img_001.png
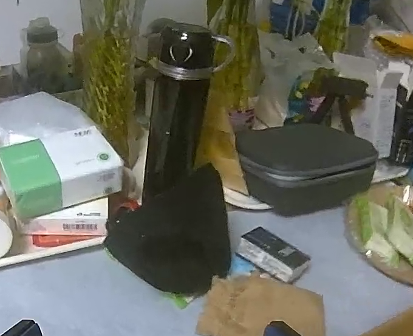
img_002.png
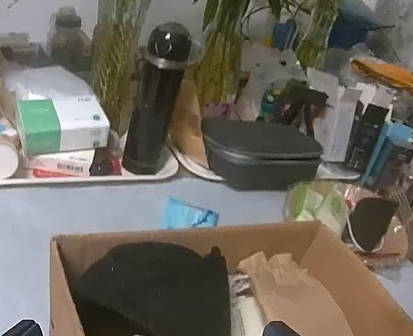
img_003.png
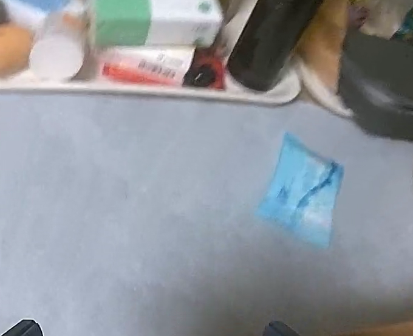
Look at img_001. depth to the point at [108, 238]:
40.4 centimetres
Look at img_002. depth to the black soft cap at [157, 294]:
25.8 centimetres
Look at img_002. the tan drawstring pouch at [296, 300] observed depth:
36.1 centimetres
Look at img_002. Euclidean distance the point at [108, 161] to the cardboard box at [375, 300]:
45.8 centimetres
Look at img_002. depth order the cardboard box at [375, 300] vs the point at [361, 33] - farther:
the point at [361, 33]
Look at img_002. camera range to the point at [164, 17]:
124.7 centimetres
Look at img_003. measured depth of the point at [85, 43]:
42.4 centimetres
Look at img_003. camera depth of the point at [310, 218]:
43.1 centimetres
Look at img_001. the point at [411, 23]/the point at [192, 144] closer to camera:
the point at [192, 144]
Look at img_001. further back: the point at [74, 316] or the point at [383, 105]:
the point at [383, 105]
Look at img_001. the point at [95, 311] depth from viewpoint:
41.6 centimetres
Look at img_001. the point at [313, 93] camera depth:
77.2 centimetres
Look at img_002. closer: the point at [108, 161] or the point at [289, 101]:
the point at [108, 161]
